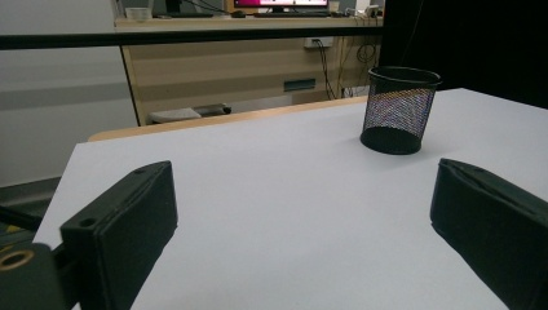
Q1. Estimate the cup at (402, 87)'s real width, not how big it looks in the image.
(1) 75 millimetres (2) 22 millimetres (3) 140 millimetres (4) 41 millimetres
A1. 1

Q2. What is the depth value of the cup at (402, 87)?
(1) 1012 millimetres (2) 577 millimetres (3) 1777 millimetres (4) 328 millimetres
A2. 4

